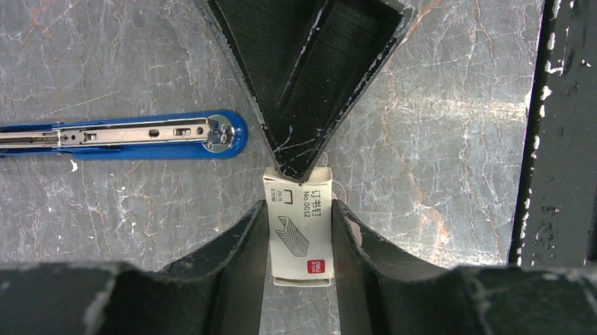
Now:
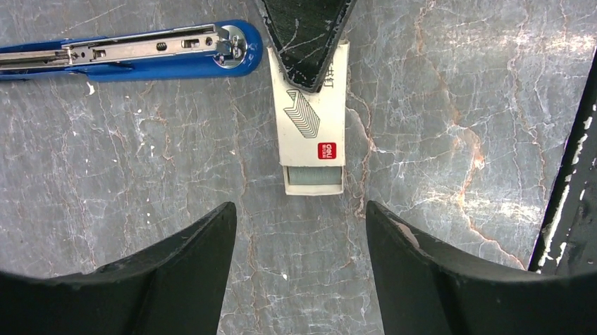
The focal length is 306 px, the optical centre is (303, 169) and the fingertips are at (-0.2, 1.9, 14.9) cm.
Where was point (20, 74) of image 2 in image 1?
[1, 152]
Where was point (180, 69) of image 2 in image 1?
[168, 151]
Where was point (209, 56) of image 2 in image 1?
[199, 142]
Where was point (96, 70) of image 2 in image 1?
[83, 150]
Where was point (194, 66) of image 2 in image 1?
[182, 149]
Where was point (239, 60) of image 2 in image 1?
[227, 145]
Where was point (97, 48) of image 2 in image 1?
[89, 131]
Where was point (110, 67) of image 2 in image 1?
[99, 149]
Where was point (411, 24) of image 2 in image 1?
[378, 120]
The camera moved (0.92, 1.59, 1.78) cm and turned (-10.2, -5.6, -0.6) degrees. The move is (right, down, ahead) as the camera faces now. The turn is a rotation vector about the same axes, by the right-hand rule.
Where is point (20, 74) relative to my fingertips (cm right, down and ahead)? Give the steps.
Same point in image 1: (1, 152)
Lens distortion: small
Without the rotation = (1, 152) rotated by (10.2, 5.6, 0.6) degrees = (49, 97)
Disparity in x = 49 - 20 = 29 px
Pixels from centre = 49 - 303 = -254 px
Depth = (focal length * move right - pixels from centre * move ahead) / disparity = (306 * 0.92 - (-254) * 1.78) / 29 = (281.52 - (-452.12)) / 29 = 733.64 / 29 = 25.3 cm
Right of the camera ≈ -23.7 cm
Down from the camera ≈ -7.9 cm
From the fingertips = (right, down, depth) - fingertips = (-23.7, -7.9, 25.3) - (-0.2, 1.9, 14.9) = (-23.5, -9.8, 10.4) cm
Between the fingers? no
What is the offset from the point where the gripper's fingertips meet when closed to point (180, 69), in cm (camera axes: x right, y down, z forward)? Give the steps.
Same point in image 1: (168, 151)
Lens distortion: small
Without the rotation = (168, 151) rotated by (10.2, 5.6, 0.6) degrees = (200, 96)
Disparity in y = 96 - 69 = 27 px
Pixels from centre = 96 - 169 = -73 px
Depth = (focal length * move down - pixels from centre * move ahead) / disparity = (306 * 1.59 - (-73) * 1.78) / 27 = (486.54 - (-129.94)) / 27 = 616.48 / 27 = 22.8 cm
Right of the camera = (x - centre x) * depth / focal length = (180 - 303) * 22.8 / 306 = -9.2 cm
Down from the camera = (y - centre y) * depth / focal length = (69 - 169) * 22.8 / 306 = -7.5 cm
From the fingertips = (right, down, depth) - fingertips = (-9.2, -7.5, 22.8) - (-0.2, 1.9, 14.9) = (-9.0, -9.4, 7.9) cm
Between the fingers? no
